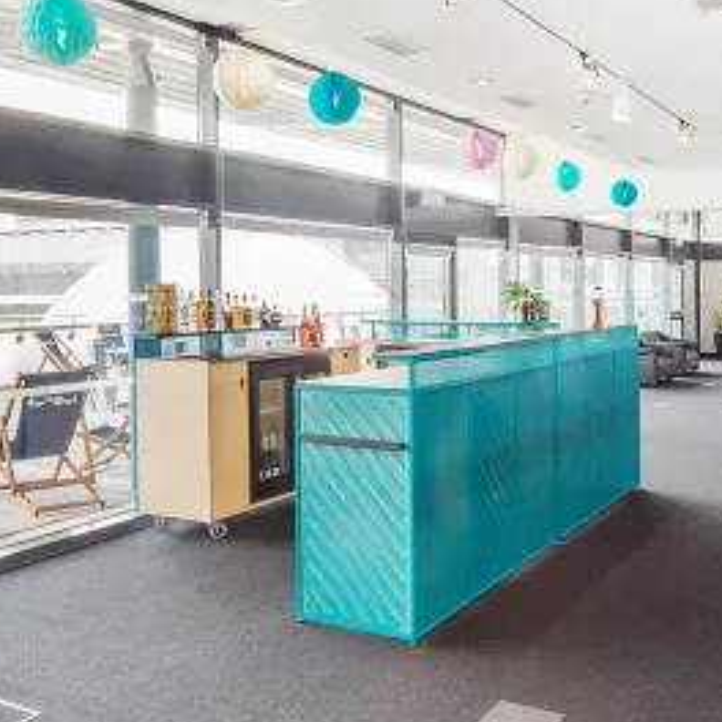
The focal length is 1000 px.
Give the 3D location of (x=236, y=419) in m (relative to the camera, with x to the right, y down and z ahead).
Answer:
(-0.77, 0.36, 6.03)

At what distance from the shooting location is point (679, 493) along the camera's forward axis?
7194mm

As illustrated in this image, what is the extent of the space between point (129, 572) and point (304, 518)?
4.48ft

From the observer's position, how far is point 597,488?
21.0 ft

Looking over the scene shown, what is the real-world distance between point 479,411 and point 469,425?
145 mm

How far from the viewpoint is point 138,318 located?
6.66 m

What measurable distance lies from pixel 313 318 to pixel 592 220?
8.67m

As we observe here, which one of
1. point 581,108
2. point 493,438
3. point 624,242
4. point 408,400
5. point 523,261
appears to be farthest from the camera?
point 624,242

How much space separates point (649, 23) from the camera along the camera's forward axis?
6.54 m

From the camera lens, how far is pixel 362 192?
8896 mm

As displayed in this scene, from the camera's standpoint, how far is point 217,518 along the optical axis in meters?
5.90

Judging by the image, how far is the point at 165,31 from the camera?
6626mm

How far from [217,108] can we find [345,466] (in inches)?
142

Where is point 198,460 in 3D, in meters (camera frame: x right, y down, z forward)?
(-0.98, 0.59, 5.87)

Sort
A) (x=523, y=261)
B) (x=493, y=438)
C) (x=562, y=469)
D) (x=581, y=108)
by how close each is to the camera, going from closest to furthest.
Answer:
(x=493, y=438) → (x=562, y=469) → (x=581, y=108) → (x=523, y=261)

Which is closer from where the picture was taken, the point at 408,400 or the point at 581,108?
the point at 408,400

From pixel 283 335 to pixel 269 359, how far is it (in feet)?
2.97

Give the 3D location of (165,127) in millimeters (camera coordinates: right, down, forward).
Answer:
(-1326, -1575, 6630)

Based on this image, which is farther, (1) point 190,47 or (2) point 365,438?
(1) point 190,47

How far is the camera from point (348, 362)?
7.12 meters

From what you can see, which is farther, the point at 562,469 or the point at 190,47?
the point at 190,47

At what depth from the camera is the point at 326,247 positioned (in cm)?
905

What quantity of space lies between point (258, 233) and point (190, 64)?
1363mm
